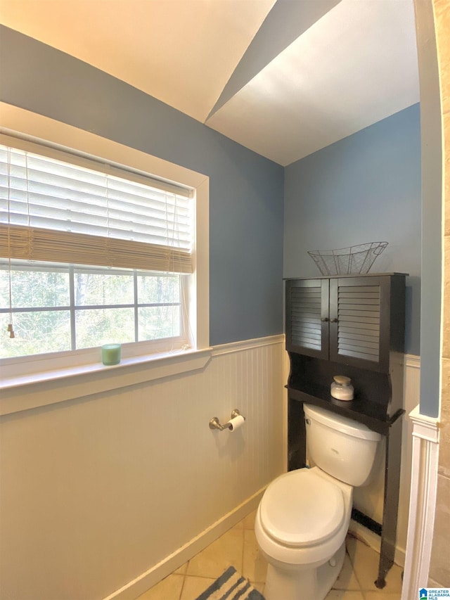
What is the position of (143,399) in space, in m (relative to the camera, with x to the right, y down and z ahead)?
(-0.38, 0.46, 1.10)

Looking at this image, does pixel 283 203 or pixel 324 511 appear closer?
pixel 324 511

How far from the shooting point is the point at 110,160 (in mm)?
998

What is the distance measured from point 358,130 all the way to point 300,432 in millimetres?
1885

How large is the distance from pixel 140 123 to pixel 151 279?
706mm

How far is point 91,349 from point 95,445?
0.39 meters

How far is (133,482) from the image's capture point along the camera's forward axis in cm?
108

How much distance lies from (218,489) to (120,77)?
2.11 meters

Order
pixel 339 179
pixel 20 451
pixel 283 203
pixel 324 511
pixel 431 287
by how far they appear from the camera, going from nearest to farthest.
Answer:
1. pixel 431 287
2. pixel 20 451
3. pixel 324 511
4. pixel 339 179
5. pixel 283 203

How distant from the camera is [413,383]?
1.18 metres

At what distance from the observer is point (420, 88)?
60 cm

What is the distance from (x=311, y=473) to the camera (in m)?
1.33

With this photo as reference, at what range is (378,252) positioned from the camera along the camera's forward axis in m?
1.29

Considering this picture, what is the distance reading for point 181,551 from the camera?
1.23 m

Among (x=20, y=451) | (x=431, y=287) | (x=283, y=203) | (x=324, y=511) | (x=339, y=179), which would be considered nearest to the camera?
(x=431, y=287)

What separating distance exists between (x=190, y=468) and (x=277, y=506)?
0.46 metres

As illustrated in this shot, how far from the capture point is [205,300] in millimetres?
1309

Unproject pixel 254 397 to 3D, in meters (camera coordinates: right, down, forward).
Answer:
(0.19, 0.63, 1.55)

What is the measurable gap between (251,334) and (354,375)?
2.08 feet

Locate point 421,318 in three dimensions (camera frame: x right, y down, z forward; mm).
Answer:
(528, 51, 639)

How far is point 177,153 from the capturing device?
1185 mm

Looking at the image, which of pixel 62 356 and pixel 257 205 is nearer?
pixel 62 356

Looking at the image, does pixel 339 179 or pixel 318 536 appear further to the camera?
pixel 339 179
